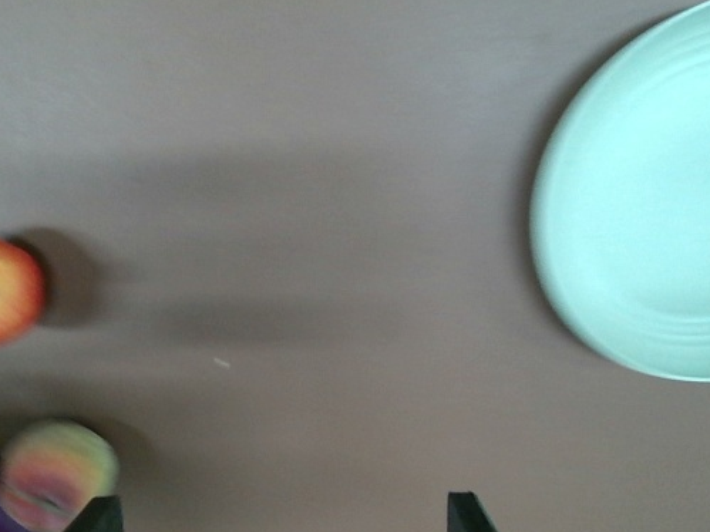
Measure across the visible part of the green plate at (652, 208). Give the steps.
Physical size ≈ 20.7 cm
Opposite edges: (652, 29), (652, 374)
Size in pixels = 374 − 29 = 345 px
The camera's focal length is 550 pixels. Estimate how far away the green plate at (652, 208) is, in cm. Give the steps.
Depth = focal length × physical size ÷ size in pixels = 550 × 20.7 ÷ 345 = 33.0 cm
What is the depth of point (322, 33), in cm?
33.4
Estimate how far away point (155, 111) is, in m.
0.359
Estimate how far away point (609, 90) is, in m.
0.316
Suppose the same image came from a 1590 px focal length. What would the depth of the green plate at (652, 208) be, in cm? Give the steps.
Depth = focal length × physical size ÷ size in pixels = 1590 × 20.7 ÷ 345 = 95.4 cm
